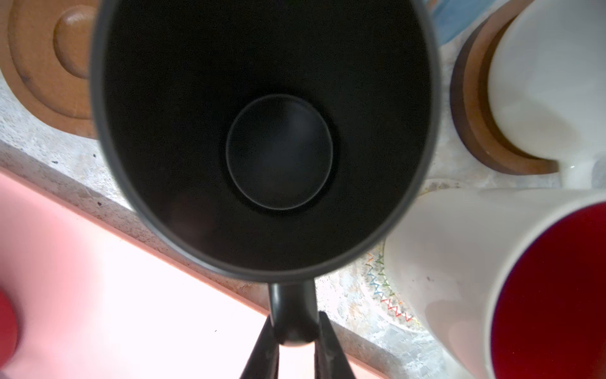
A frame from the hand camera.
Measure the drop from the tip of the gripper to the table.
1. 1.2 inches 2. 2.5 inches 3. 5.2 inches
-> 2
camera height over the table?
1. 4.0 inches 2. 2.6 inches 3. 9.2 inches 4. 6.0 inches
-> 4
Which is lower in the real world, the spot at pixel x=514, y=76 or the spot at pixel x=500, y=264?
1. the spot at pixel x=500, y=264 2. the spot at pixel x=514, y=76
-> 2
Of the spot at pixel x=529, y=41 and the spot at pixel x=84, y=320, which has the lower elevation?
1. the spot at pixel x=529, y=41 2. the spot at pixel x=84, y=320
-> 2
